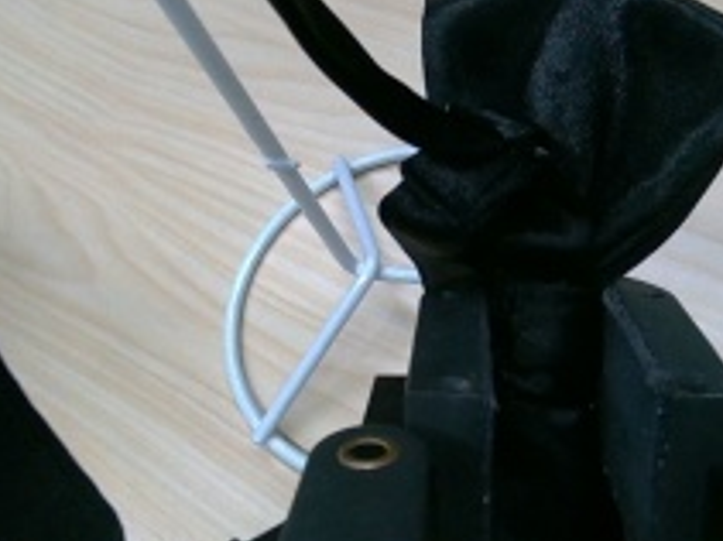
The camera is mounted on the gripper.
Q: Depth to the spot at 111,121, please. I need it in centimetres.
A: The spot at 111,121 sits about 37.3cm away.
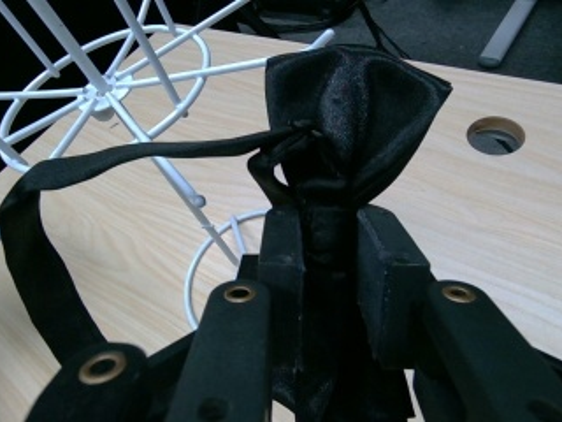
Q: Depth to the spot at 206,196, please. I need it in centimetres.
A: The spot at 206,196 sits about 40.1cm away.
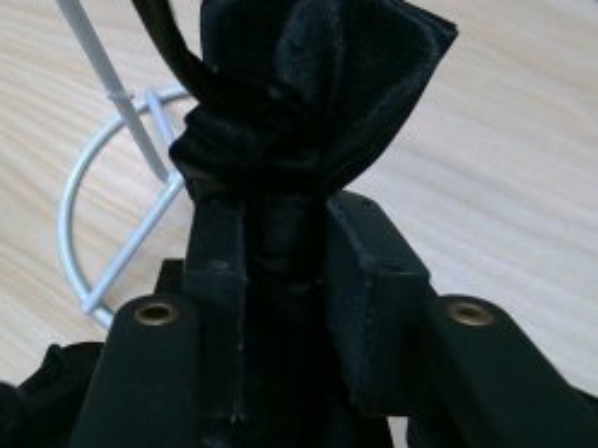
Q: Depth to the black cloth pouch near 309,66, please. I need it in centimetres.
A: The black cloth pouch near 309,66 sits about 9.4cm away.
